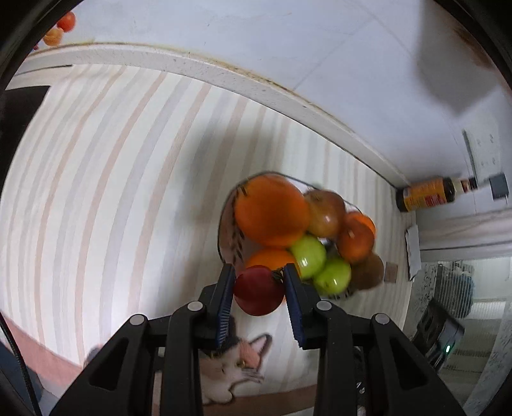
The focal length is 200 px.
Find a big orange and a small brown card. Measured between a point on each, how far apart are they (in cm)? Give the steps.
Big orange: pixel (271, 208), depth ≈ 18.3 cm
Small brown card: pixel (392, 268), depth ≈ 38.9 cm
Difference across the image ≈ 34.4 cm
Depth difference = 38.9 - 18.3 = 20.6 cm
Straight-line distance = √(difference across the image² + depth difference²) = √(34.4² + 20.6²) = 40.1 cm
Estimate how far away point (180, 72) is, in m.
0.229
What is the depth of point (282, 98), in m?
0.269
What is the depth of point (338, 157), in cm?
34.5
